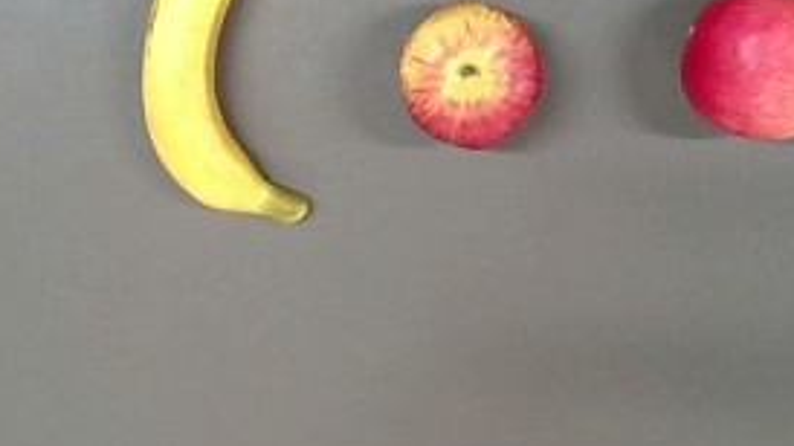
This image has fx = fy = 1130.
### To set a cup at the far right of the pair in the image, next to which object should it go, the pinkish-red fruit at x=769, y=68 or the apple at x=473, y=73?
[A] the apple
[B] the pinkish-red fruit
B

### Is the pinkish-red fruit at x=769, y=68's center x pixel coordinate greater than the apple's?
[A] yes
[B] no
A

